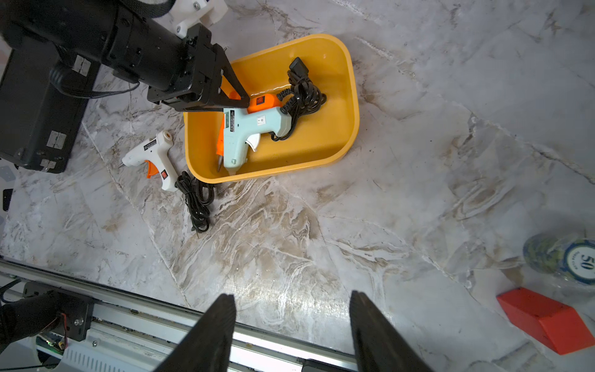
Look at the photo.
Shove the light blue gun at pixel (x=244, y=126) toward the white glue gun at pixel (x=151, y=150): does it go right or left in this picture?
left
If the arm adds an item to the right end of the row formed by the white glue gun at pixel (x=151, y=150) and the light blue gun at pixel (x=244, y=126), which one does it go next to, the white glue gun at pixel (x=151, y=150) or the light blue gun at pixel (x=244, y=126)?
the light blue gun
